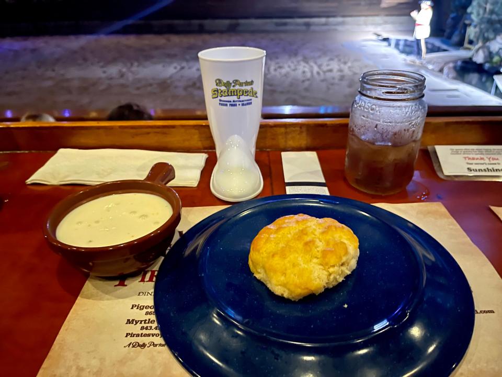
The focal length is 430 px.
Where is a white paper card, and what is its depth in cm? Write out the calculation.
Location: (303, 173)
Edge pixels: (284, 152), (322, 194)
Apparent span = sqrt((322 - 284)^2 + (194 - 152)^2) = 57 px
Actual span ≈ 6.5 cm
Distance = focal length * actual span / apparent span = 430 * 6.5 / 57 = 49.0 cm
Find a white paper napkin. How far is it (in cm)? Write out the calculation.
Location: (115, 166)
Edge pixels: (26, 181), (205, 163)
Apparent span = sqrt((205 - 26)^2 + (181 - 163)^2) = 180 px
Actual span ≈ 20.8 cm
Distance = focal length * actual span / apparent span = 430 * 20.8 / 180 = 49.7 cm
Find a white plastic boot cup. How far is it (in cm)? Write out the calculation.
Location: (234, 117)
Edge pixels: (231, 47), (237, 201)
Apparent span = sqrt((237 - 231)^2 + (201 - 47)^2) = 154 px
Actual span ≈ 15.9 cm
Distance = focal length * actual span / apparent span = 430 * 15.9 / 154 = 44.4 cm
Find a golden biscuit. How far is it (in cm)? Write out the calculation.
Location: (303, 254)
Edge pixels: (248, 262), (358, 247)
Apparent span = sqrt((358 - 248)^2 + (262 - 247)^2) = 111 px
Actual span ≈ 8.3 cm
Distance = focal length * actual span / apparent span = 430 * 8.3 / 111 = 32.2 cm
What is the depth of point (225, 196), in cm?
44.0
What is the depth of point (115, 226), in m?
0.34
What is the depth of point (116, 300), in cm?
33.1
